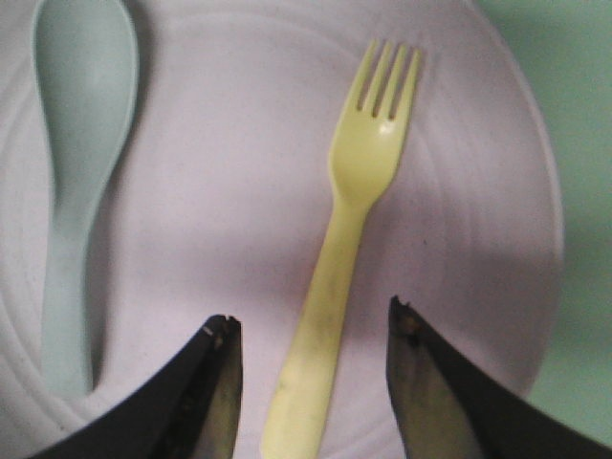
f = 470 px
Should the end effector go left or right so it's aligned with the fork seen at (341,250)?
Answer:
Right.
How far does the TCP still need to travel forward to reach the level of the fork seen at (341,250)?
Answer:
2.3 inches.
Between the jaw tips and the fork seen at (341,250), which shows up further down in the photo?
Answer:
The jaw tips.
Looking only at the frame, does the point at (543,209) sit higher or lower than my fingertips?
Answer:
Higher.
